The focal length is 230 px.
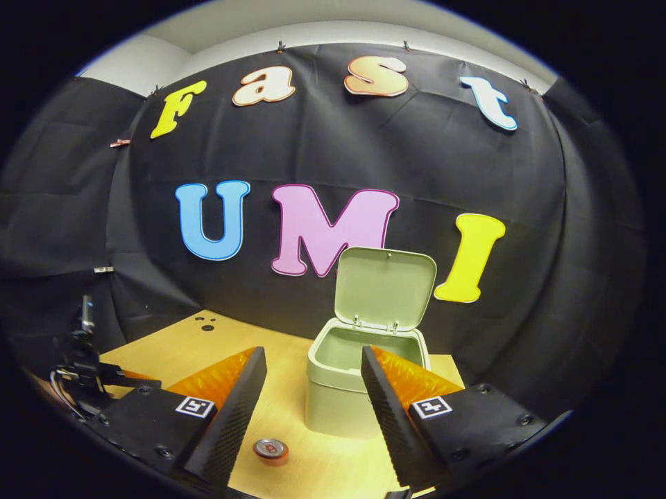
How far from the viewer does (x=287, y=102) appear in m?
0.54

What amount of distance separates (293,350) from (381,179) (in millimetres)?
684

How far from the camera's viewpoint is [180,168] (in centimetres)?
61.1

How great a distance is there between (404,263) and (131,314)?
3.745ft

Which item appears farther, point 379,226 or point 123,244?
point 123,244

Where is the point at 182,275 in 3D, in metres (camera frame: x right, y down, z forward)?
(-0.613, 0.116, 0.762)

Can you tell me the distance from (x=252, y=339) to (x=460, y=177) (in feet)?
3.01

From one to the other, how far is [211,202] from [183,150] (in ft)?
0.90

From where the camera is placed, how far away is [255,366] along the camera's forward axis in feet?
0.37

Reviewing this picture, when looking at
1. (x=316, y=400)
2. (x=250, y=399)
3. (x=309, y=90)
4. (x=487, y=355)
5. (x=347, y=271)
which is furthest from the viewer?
(x=487, y=355)

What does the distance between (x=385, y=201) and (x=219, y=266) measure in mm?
603

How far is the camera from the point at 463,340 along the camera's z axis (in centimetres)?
63.0

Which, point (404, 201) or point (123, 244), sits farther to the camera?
point (123, 244)

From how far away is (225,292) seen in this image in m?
0.78

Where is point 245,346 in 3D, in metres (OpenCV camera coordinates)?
(-0.305, 0.391, 0.685)

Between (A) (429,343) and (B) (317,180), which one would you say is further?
(A) (429,343)

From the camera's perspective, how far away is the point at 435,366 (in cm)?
62.8

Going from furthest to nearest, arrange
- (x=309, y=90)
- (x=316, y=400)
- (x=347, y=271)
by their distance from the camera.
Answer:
(x=309, y=90) → (x=347, y=271) → (x=316, y=400)

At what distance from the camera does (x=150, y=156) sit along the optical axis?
61.8cm

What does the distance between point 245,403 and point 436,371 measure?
766 millimetres

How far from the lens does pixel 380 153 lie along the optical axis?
0.54m

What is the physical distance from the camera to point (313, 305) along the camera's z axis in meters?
0.71

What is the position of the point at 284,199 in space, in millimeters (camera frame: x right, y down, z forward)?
(-137, -161, 613)
